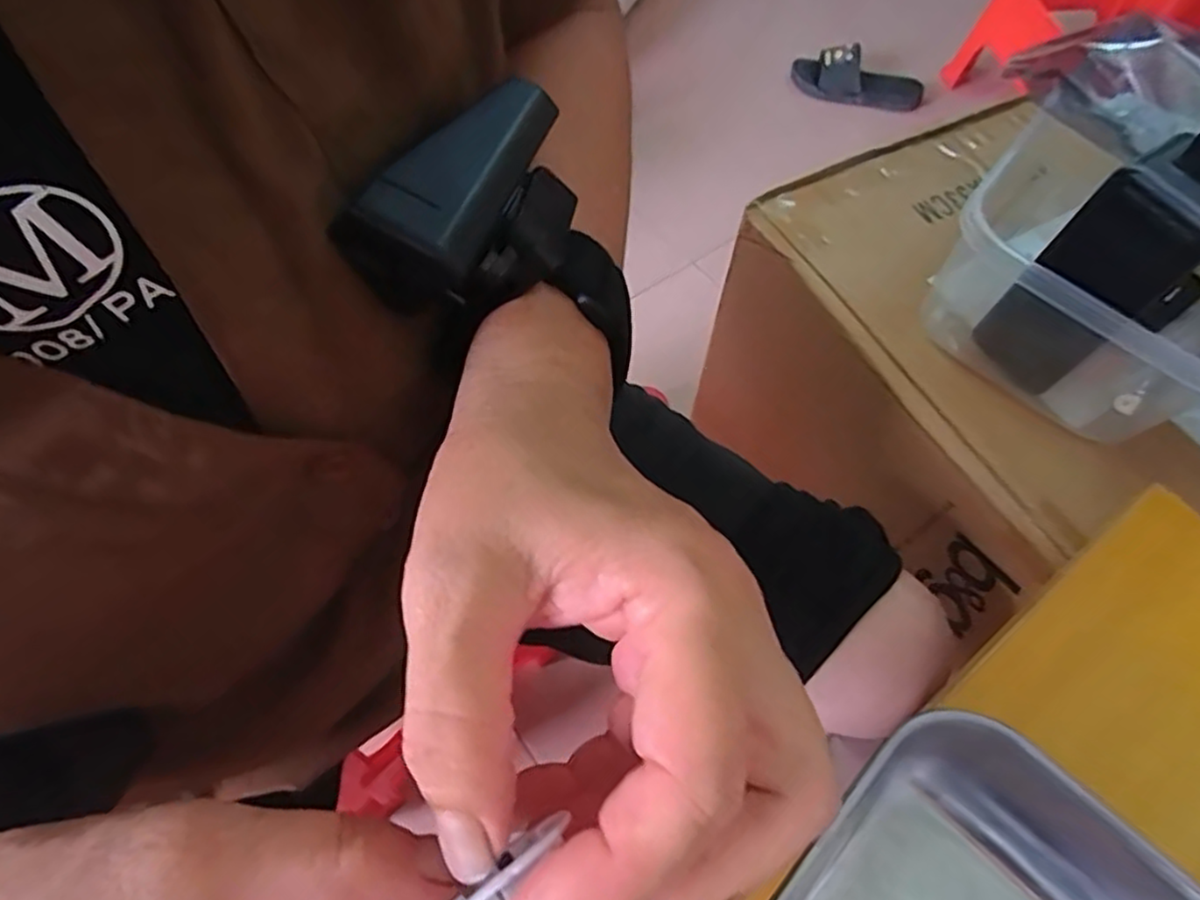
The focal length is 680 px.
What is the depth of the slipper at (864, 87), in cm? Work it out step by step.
Edge pixels: (791, 65), (923, 85)
True span across the view ≈ 25.2 cm
Span in the image = sqrt((923 - 791)^2 + (85 - 65)^2) = 134 px
Depth = focal length * true span / span in the image = 680 * 25.2 / 134 = 127.9 cm
